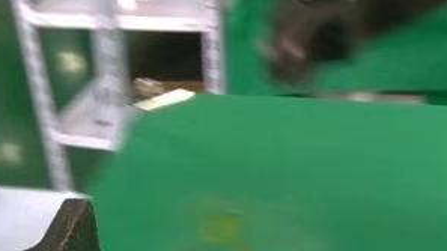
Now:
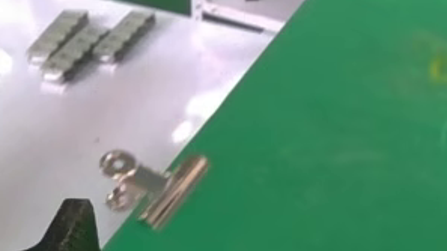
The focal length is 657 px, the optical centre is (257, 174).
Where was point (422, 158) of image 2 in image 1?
out of view
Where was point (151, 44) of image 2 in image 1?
out of view
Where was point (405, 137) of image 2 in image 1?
out of view
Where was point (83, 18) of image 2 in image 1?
out of view
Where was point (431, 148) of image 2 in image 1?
out of view
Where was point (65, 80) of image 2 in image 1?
out of view
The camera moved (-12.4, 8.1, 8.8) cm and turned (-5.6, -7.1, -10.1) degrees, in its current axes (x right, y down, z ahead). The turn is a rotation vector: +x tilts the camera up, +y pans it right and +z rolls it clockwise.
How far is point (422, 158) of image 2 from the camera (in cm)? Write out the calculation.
In image 1: out of view, so can't triangulate
Depth by eye ≈ 47.4 cm
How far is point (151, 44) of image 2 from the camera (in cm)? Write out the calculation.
In image 1: out of view, so can't triangulate
Depth by eye ≈ 76.4 cm
